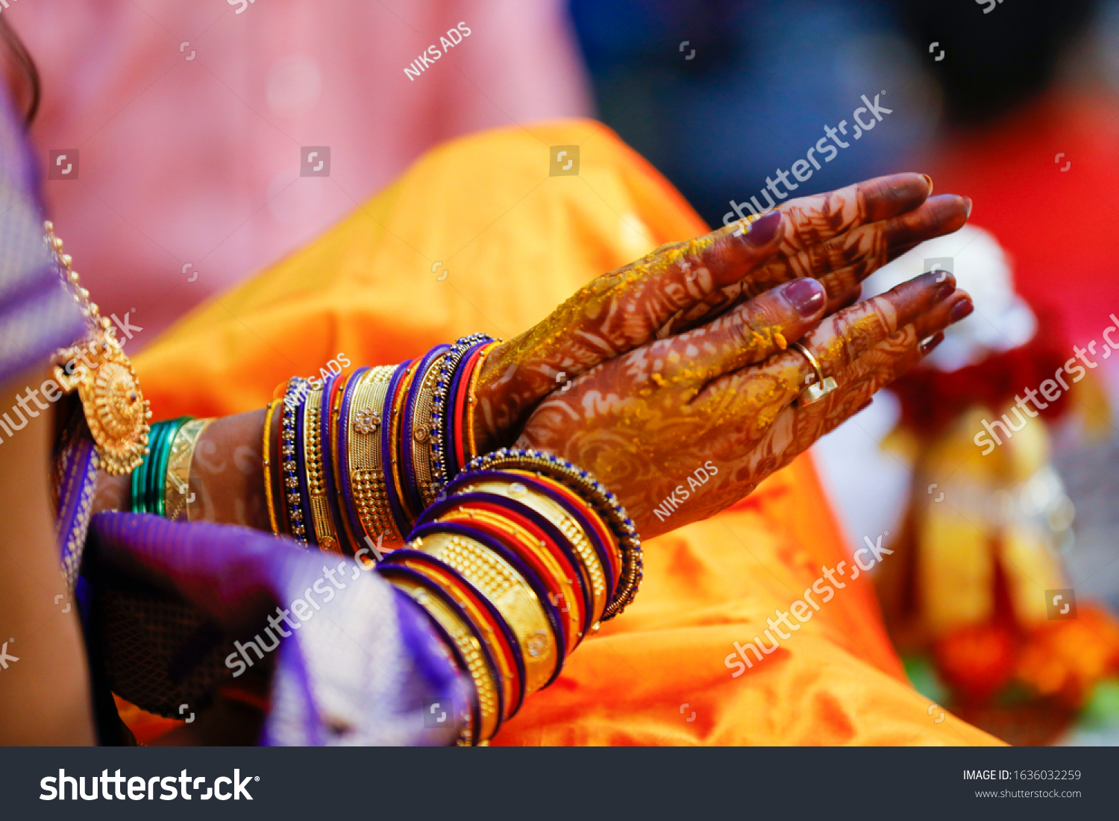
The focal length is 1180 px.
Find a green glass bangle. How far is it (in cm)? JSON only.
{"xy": [154, 467], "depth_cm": 47.9}
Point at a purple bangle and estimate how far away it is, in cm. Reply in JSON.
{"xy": [345, 453], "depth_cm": 45.9}
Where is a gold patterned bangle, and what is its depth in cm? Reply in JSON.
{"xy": [371, 455], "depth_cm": 45.6}
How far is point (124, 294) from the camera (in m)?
0.704
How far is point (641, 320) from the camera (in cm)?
41.5
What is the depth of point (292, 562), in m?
0.352
